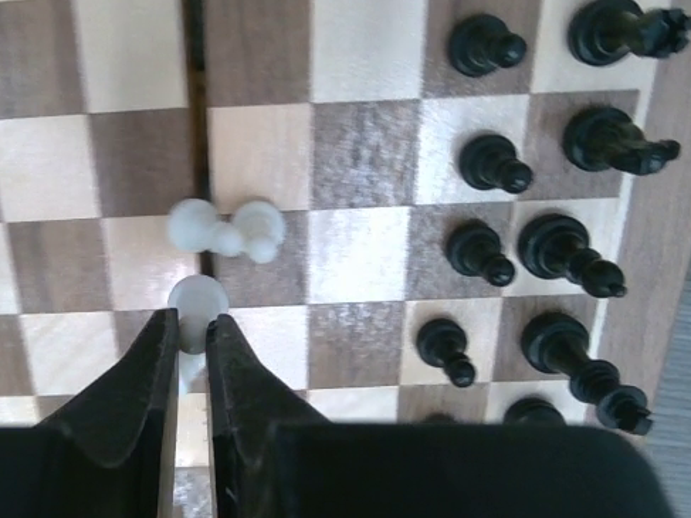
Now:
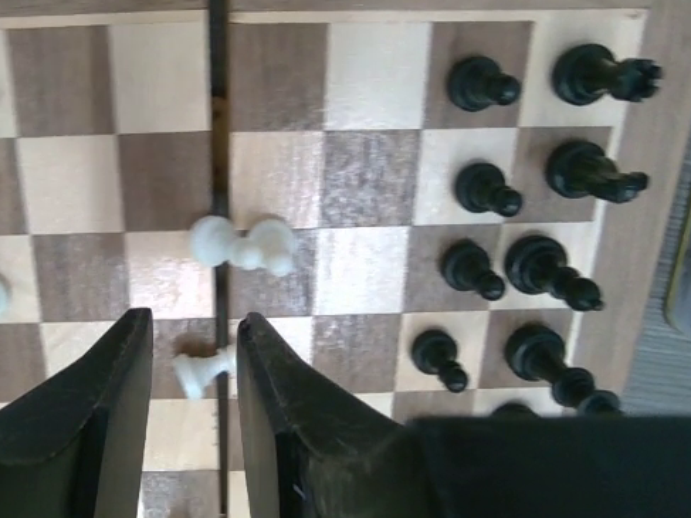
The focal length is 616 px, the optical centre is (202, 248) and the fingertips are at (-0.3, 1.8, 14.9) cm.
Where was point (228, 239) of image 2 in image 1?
[207, 224]
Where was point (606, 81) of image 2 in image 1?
[627, 36]
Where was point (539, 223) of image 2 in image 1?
[558, 200]
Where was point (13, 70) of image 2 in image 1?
out of view
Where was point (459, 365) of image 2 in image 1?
[466, 357]
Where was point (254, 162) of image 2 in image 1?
[237, 140]
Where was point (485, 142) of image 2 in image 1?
[493, 111]
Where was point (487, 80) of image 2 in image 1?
[489, 40]
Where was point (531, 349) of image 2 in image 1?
[548, 340]
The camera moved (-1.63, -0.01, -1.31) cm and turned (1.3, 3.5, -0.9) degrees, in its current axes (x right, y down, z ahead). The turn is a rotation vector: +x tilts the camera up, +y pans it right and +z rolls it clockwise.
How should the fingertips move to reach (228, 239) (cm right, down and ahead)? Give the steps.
In image 1: (207, 224)
Lens distortion: small
Corrected for the turn = (207, 224) rotated by (-1.3, -3.5, 0.9) degrees = (170, 238)
Disparity in x = 170 - 228 = -58 px
Pixels from centre = 170 - 202 = -32 px
Depth = (focal length × move right - pixels from centre × move ahead) / disparity = (616 × (-1.63) - (-32) × (-1.31)) / (-58) = (-1004.08 - 41.92) / (-58) = -1046 / (-58) = 18.0 cm
Right of the camera = (x - centre x) × depth / focal length = (228 - 202) × 18.0 / 616 = 0.8 cm
Down from the camera = (y - centre y) × depth / focal length = (239 - 248) × 18.0 / 616 = -0.3 cm
Offset = (right, down, depth) - fingertips = (0.8, -0.3, 18.0) - (-0.3, 1.8, 14.9) = (1.1, -2.1, 3.1) cm
If I closed now, would that point be between the fingertips? no
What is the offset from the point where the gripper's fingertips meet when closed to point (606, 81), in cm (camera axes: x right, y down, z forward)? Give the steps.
In image 1: (627, 36)
Lens distortion: small
Corrected for the turn = (627, 36) rotated by (-1.3, -3.5, 0.9) degrees = (574, 65)
Disparity in x = 574 - 606 = -32 px
Pixels from centre = 574 - 202 = 372 px
Depth = (focal length × move right - pixels from centre × move ahead) / disparity = (616 × (-1.63) - 372 × (-1.31)) / (-32) = (-1004.08 - (-487.32)) / (-32) = -516.76 / (-32) = 16.1 cm
Right of the camera = (x - centre x) × depth / focal length = (606 - 202) × 16.1 / 616 = 10.6 cm
Down from the camera = (y - centre y) × depth / focal length = (81 - 248) × 16.1 / 616 = -4.4 cm
Offset = (right, down, depth) - fingertips = (10.6, -4.4, 16.1) - (-0.3, 1.8, 14.9) = (10.9, -6.2, 1.2) cm
If I closed now, would that point be between the fingertips? no
